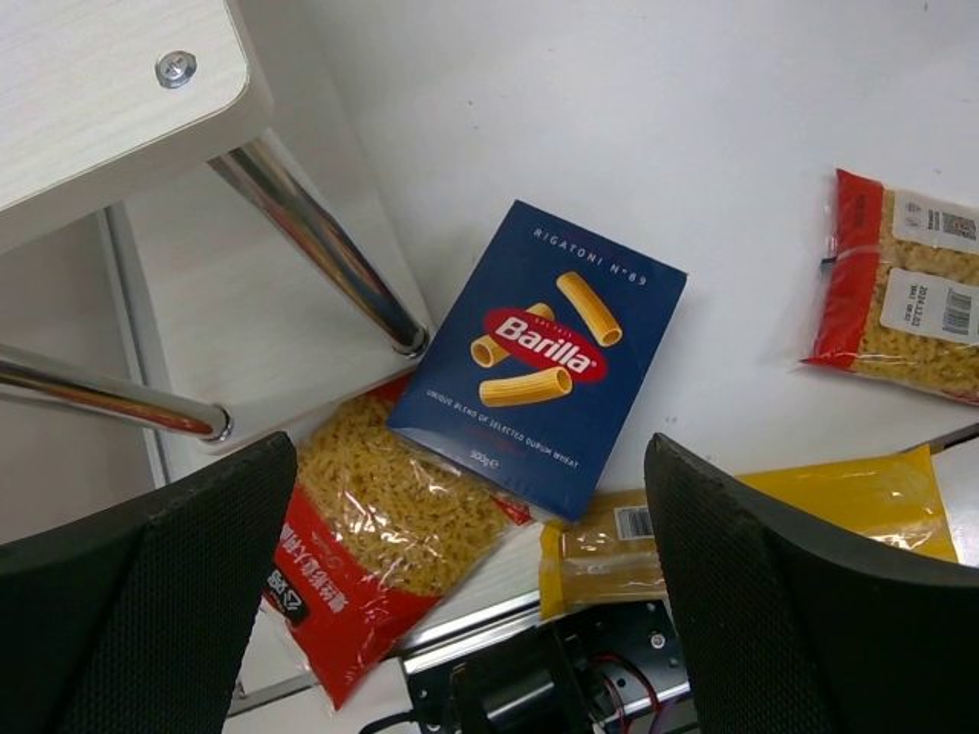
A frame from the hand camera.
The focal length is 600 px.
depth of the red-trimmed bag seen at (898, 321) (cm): 41.9
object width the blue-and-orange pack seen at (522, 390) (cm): 13.5
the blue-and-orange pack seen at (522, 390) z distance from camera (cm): 39.3
